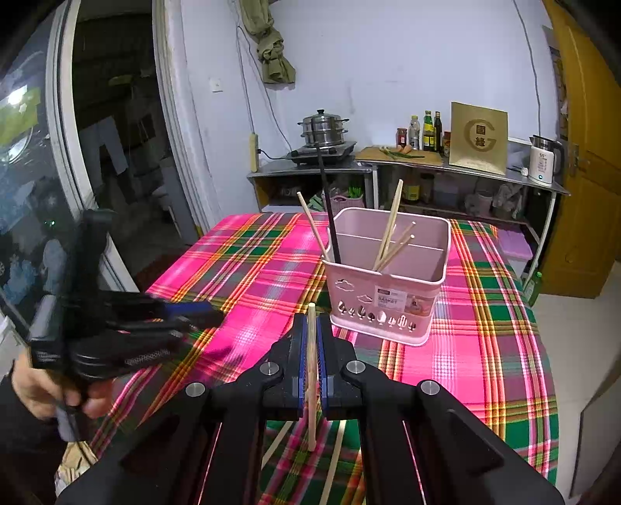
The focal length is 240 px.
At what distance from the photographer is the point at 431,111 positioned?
1.101m

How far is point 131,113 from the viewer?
1822 millimetres

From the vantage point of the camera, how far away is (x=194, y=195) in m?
1.188

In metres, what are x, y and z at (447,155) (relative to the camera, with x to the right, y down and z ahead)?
(0.764, -0.580, 1.059)

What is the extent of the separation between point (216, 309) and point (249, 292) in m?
0.215

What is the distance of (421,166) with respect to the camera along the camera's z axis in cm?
93.9

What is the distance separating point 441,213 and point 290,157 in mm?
976

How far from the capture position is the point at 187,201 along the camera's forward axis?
1291mm

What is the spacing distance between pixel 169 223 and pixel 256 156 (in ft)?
6.454

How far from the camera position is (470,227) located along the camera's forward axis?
0.495 meters

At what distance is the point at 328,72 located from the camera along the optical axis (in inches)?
47.73

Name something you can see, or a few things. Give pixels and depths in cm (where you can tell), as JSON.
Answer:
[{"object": "pink basket", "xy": [386, 299], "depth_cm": 26.5}, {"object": "wooden chopstick", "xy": [311, 373]}]

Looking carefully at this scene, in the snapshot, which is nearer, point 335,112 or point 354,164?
point 354,164

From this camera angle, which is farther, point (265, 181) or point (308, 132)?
point (265, 181)

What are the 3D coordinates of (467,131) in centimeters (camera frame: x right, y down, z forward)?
(70.4, -57.0, 76.8)

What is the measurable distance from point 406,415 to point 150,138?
327.1cm

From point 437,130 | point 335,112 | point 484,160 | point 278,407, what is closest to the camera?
point 278,407

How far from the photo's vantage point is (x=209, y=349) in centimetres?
32.2
